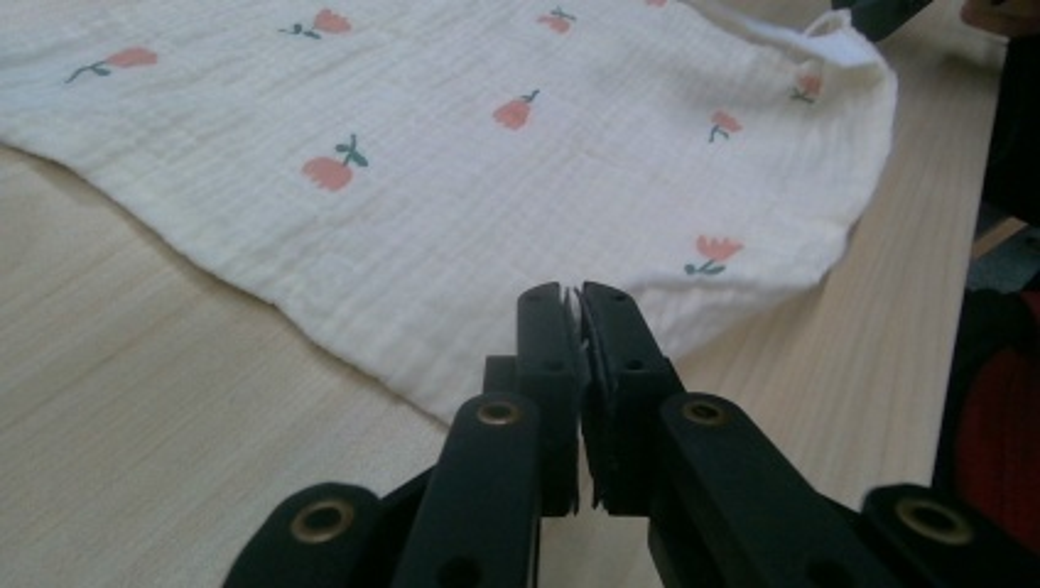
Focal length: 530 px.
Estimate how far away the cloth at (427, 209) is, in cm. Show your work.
True size ~ 25.3 cm
Edge pixels: (128, 209), (862, 209)
Size in the image = 862 - 128 = 734 px
Distance from the camera = focal length * true size / size in the image = 530 * 25.3 / 734 = 18.3 cm
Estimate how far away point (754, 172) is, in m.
0.217
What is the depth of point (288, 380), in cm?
13.9
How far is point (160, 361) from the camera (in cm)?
13.5
